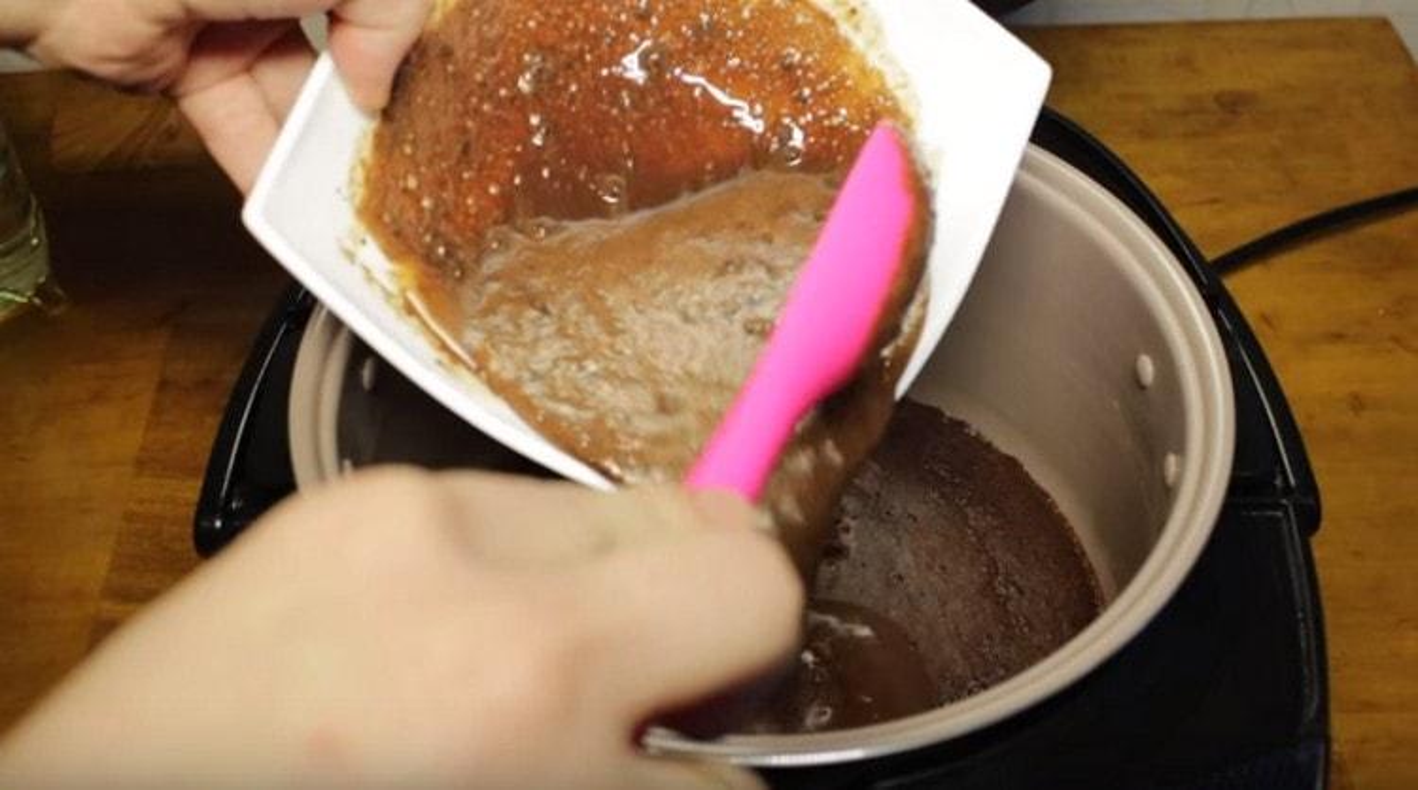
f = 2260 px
In the actual world, the spot at (900, 0) is how far from the pink silicone spatula near (819, 320) in inches?
Answer:
4.5
Could you estimate how far the pink silicone spatula is from the camera in inches?
Answer:
19.7
Give the depth of the spot at (764, 199) relative to the camera. Give it in inches.
Answer:
22.8
